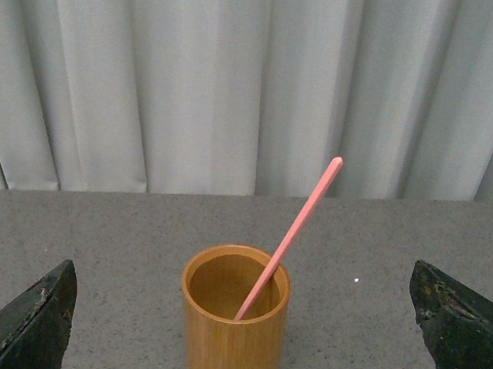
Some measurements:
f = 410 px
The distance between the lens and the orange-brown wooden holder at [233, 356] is 29.4 centimetres.
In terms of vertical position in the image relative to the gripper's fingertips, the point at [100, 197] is further up.
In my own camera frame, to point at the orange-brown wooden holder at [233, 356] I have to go down.
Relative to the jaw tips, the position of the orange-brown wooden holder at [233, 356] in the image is lower.
